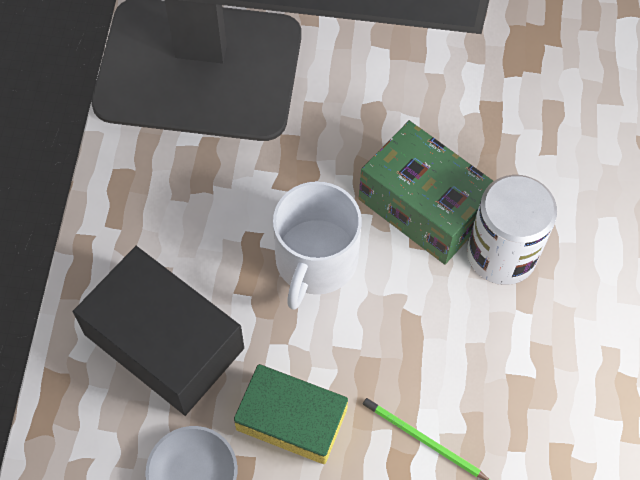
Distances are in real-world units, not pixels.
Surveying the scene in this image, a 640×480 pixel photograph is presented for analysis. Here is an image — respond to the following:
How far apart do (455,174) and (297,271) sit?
0.20 metres

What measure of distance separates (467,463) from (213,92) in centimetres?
49.3

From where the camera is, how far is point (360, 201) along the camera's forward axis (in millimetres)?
1192

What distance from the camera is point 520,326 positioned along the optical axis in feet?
3.71

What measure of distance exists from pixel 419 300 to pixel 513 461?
18.8 centimetres

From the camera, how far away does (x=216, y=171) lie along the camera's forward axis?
1.21 meters

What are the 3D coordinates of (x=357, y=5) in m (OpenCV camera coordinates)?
(0.038, -0.236, 1.115)

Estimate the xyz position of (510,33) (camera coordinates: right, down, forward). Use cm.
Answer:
(22.2, -24.1, 129.0)

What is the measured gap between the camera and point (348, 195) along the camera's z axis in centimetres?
110.1

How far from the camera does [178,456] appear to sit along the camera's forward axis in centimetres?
106.5

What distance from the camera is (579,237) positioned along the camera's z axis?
1176 millimetres

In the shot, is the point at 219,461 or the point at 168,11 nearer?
the point at 219,461

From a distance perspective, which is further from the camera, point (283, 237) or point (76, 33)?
point (76, 33)

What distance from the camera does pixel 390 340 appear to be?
1.12m

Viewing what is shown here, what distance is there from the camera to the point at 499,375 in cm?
110.8

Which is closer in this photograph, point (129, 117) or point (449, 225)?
point (449, 225)

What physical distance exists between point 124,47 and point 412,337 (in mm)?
471
